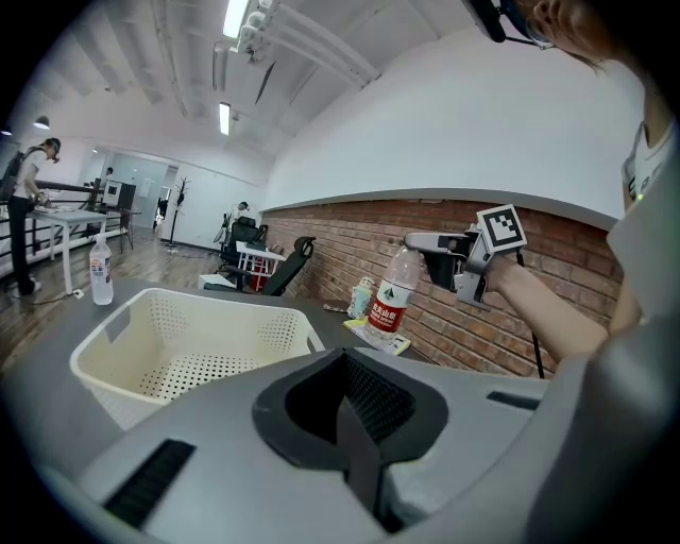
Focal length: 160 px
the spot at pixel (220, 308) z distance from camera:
0.30 meters
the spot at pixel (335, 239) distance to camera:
1.25 meters
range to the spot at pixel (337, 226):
1.26 meters
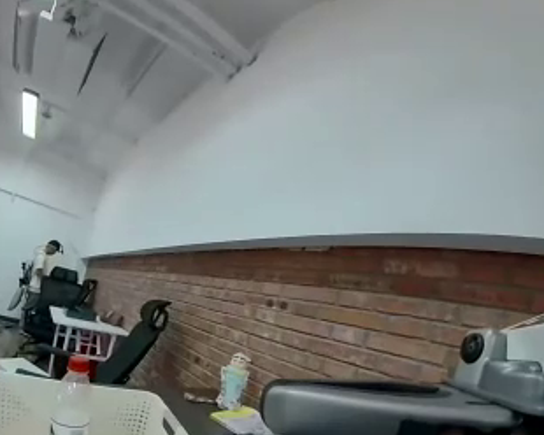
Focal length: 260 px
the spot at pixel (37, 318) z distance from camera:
2.04 meters
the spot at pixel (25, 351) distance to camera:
1.99 meters
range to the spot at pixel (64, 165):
4.10 meters
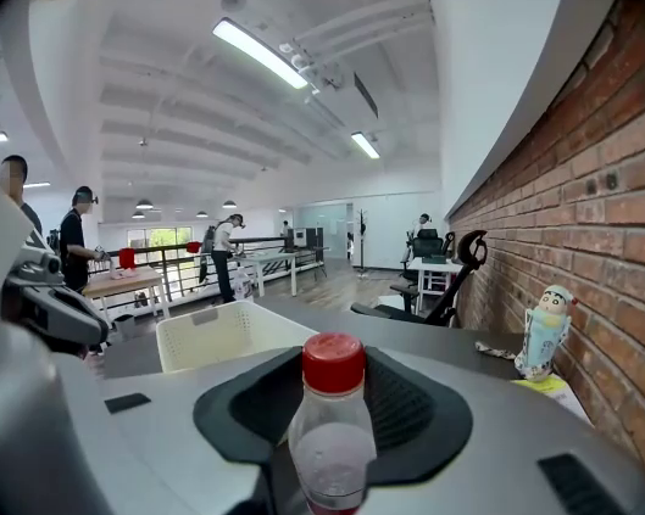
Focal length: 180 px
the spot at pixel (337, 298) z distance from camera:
3.08 meters
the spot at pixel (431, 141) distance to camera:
3.25 meters
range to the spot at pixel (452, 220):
2.94 meters
